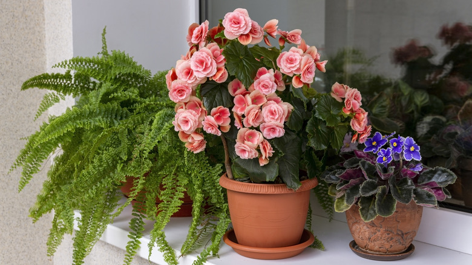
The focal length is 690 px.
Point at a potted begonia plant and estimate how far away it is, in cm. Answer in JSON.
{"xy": [260, 123], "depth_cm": 115.3}
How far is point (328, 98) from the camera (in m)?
1.182
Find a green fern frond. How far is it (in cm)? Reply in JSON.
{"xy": [62, 83], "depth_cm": 146.4}
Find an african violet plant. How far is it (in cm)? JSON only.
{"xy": [386, 178], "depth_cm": 117.1}
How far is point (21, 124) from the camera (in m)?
1.800
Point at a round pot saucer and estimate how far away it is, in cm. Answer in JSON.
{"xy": [268, 251], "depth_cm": 120.5}
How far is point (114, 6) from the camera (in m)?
1.681
